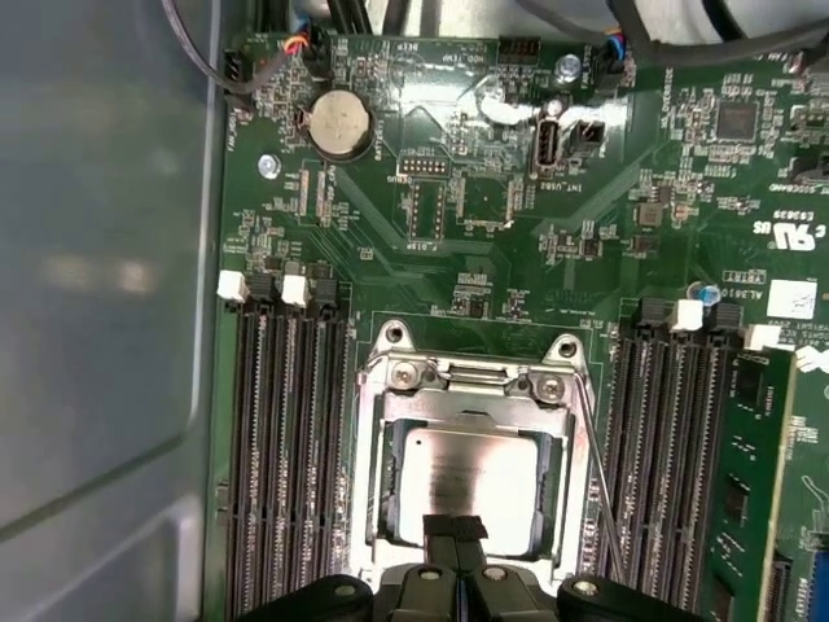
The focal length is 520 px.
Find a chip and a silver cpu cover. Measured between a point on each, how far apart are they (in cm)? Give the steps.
Chip: at (738, 115), depth ≈ 15.5 cm
Silver cpu cover: at (464, 434), depth ≈ 16.2 cm
Difference in the image plane ≈ 12.9 cm
Depth difference = 16.2 - 15.5 = 0.7 cm
Distance = sqrt(difference in the image plane^2 + depth difference^2) = sqrt(12.9^2 + 0.7^2) = 12.9 cm
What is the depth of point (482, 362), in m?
0.16
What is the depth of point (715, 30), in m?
0.16
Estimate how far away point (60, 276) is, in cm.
11.2
